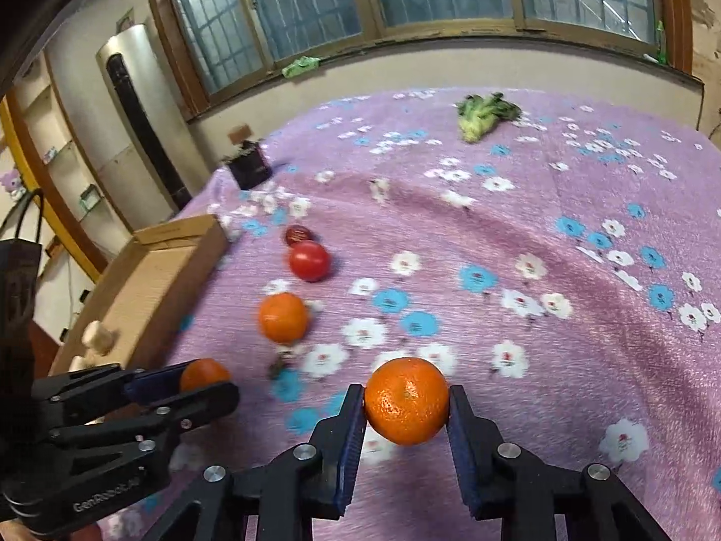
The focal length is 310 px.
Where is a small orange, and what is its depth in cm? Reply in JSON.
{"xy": [408, 390], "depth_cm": 10.3}
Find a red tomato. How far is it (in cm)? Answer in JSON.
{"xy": [308, 260], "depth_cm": 20.3}
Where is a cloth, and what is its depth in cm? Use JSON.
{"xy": [585, 266], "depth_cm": 14.8}
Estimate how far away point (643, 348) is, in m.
0.124
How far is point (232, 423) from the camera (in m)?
0.158
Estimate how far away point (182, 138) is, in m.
1.277
